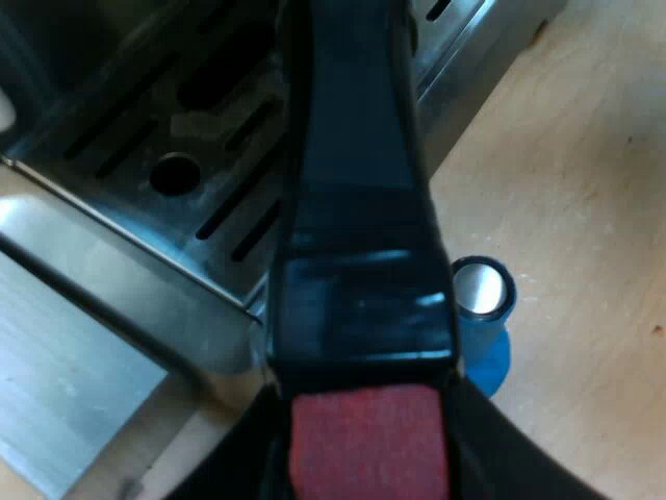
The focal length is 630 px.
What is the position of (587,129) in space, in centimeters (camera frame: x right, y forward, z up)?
(12.5, 32.2, 6.9)

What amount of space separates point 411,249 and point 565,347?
0.205 meters

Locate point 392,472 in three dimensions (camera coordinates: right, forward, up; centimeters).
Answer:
(0.6, 7.8, -2.5)

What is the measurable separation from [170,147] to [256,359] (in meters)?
0.093

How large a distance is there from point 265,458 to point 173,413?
6.35 inches

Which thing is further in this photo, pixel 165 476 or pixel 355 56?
pixel 165 476

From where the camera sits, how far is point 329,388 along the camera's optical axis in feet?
0.269

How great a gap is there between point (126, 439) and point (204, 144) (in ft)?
0.367

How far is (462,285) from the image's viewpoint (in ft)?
0.677

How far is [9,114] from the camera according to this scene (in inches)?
8.86

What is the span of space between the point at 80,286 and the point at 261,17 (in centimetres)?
14.1

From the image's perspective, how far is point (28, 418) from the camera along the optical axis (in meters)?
0.203

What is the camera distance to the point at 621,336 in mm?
272

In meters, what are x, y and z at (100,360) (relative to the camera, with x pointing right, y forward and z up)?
(-0.080, 0.212, -0.032)

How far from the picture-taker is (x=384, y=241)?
0.088m

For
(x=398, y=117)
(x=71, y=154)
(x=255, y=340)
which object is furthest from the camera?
(x=71, y=154)

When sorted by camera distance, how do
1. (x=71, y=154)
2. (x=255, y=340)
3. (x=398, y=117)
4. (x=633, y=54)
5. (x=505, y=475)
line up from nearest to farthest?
(x=505, y=475) → (x=398, y=117) → (x=255, y=340) → (x=71, y=154) → (x=633, y=54)

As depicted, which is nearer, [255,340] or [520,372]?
[255,340]

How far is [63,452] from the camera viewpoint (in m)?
0.198

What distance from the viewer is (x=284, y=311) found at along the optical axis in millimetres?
83

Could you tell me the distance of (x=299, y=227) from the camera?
9.0 centimetres

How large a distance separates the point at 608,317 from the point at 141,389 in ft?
0.640
